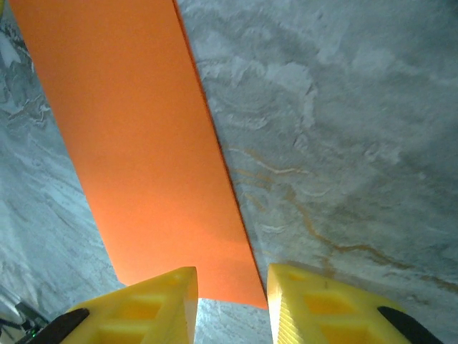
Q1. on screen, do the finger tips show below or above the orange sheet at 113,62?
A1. Below.

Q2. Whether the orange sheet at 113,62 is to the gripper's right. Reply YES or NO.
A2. NO.

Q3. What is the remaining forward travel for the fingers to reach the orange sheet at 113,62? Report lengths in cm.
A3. Approx. 4.5 centimetres.

